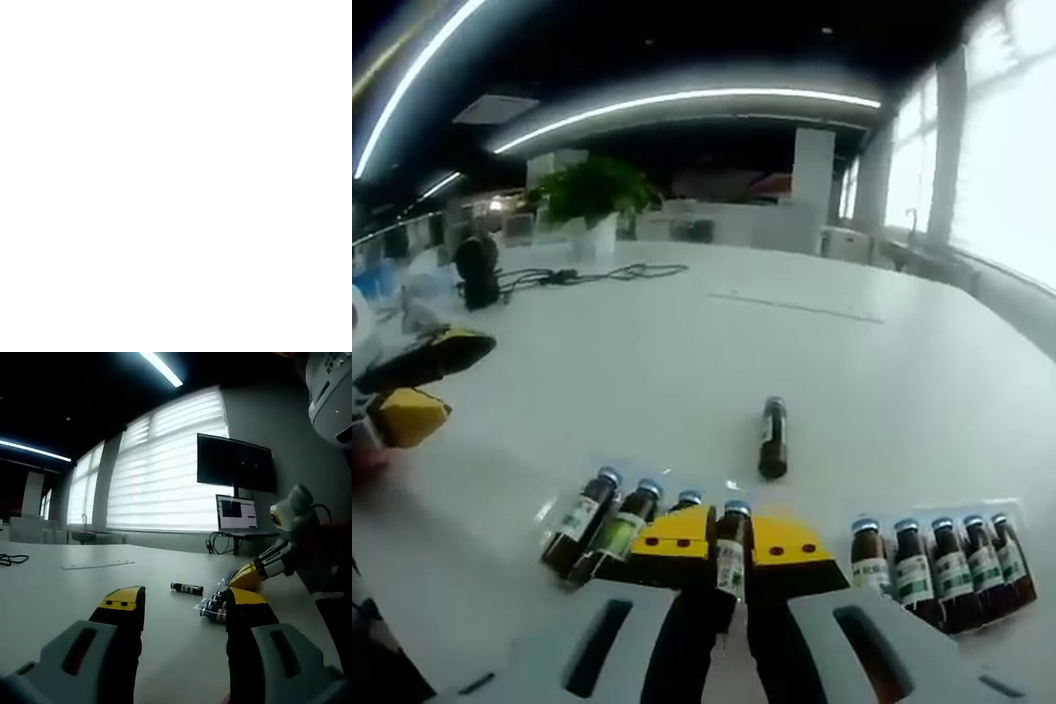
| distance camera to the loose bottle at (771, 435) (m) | 0.19 |
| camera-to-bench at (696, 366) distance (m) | 0.31 |
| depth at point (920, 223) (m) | 2.08 |
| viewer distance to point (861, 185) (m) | 4.34 |
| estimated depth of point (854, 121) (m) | 3.56 |
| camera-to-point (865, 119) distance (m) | 3.42 |
